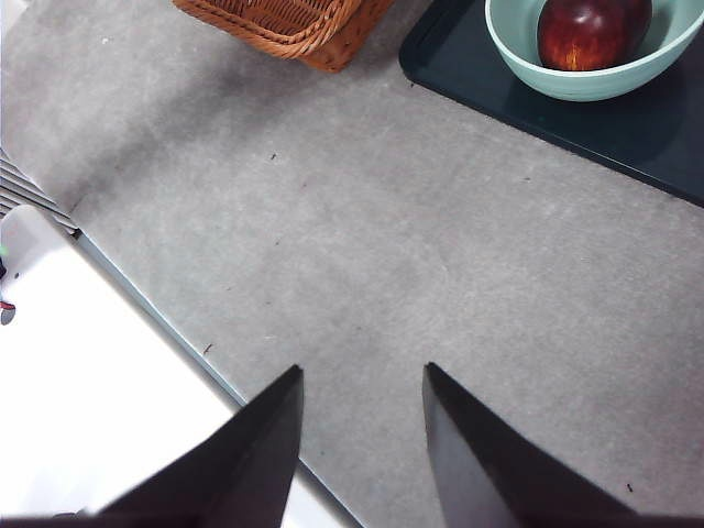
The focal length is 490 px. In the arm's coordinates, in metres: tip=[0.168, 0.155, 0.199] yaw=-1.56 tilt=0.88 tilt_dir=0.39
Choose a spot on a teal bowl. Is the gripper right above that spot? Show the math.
Teal bowl: at (512, 19)
Going straight down, the gripper lands at: (489, 441)
Offset right in the picture: about 0.045 m
Offset up in the picture: about 0.246 m
Picture right, in the arm's axes = (cos(yaw), sin(yaw)) = (cos(-1.56), sin(-1.56)) = (0.011, -1.000)
Picture up, in the arm's axes = (-sin(yaw), cos(yaw)) = (1.000, 0.011)
Move = offset right * picture right + offset up * picture up = 0.045 * (0.011, -1.000) + 0.246 * (1.000, 0.011) = (0.246, -0.042) m
Goal = tip + move = (0.168, 0.155) + (0.246, -0.042) = (0.414, 0.113) m
Distance to move = sqrt(0.246^2 + (-0.042)^2) = 0.250 m
Lined up (within 0.02 m)? 0.250 >= 0.02, so no
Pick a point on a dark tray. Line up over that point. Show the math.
Dark tray: at (644, 132)
Going straight down, the gripper lands at: (489, 441)
Offset right in the picture: about 0.107 m
Offset up in the picture: about 0.169 m
Picture right, in the arm's axes = (cos(yaw), sin(yaw)) = (cos(-1.56), sin(-1.56)) = (0.011, -1.000)
Picture up, in the arm's axes = (-sin(yaw), cos(yaw)) = (1.000, 0.011)
Move = offset right * picture right + offset up * picture up = 0.107 * (0.011, -1.000) + 0.169 * (1.000, 0.011) = (0.170, -0.105) m
Goal = tip + move = (0.168, 0.155) + (0.170, -0.105) = (0.338, 0.050) m
Distance to move = sqrt(0.170^2 + (-0.105)^2) = 0.200 m
Lined up before moving (within 0.02 m)? 0.200 >= 0.02, so no
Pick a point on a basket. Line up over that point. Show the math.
Basket: at (321, 33)
Going straight down, the gripper lands at: (489, 441)
Offset right in the picture: about -0.074 m
Offset up in the picture: about 0.253 m
Picture right, in the arm's axes = (cos(yaw), sin(yaw)) = (cos(-1.56), sin(-1.56)) = (0.011, -1.000)
Picture up, in the arm's axes = (-sin(yaw), cos(yaw)) = (1.000, 0.011)
Move = offset right * picture right + offset up * picture up = -0.074 * (0.011, -1.000) + 0.253 * (1.000, 0.011) = (0.252, 0.077) m
Goal = tip + move = (0.168, 0.155) + (0.252, 0.077) = (0.420, 0.232) m
Distance to move = sqrt(0.252^2 + 0.077^2) = 0.264 m
Lined up before moving (within 0.02 m)? 0.264 >= 0.02, so no
